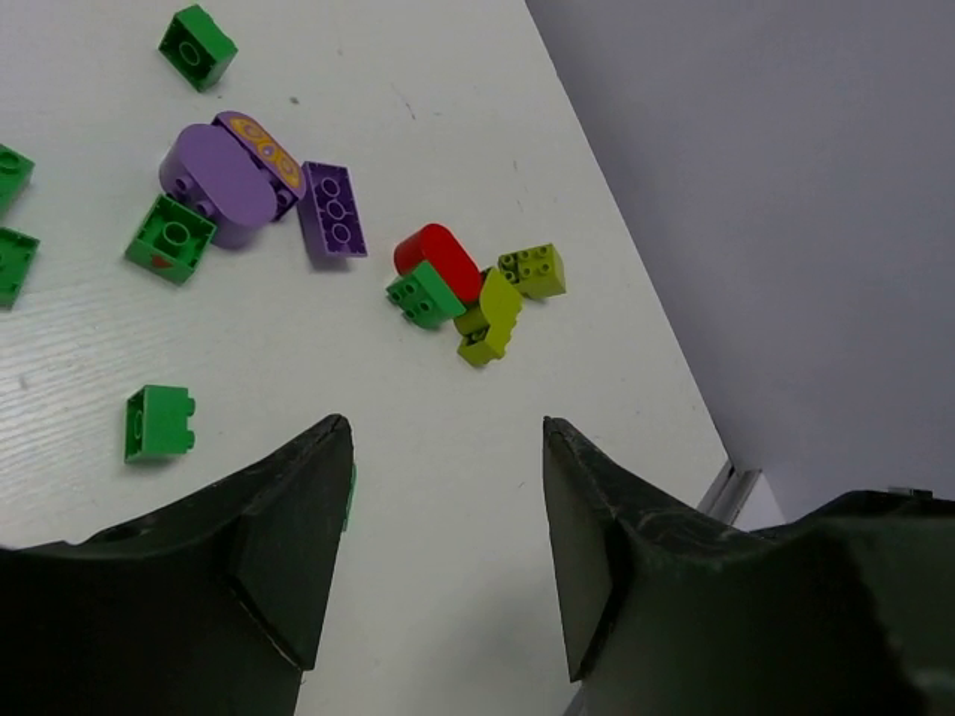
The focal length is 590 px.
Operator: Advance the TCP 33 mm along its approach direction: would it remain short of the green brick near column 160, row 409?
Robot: Yes.
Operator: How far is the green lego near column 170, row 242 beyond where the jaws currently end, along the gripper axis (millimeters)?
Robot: 155 mm.
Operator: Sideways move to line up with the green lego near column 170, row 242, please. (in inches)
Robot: 5.8 in left.
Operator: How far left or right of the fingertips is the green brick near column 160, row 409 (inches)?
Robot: 5.3 in left.
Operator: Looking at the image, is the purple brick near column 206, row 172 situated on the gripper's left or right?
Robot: Left.
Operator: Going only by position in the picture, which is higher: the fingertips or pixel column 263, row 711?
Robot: The fingertips.
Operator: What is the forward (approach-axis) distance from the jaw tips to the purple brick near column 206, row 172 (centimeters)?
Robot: 19.4 cm.
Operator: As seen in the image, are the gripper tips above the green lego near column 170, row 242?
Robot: No.
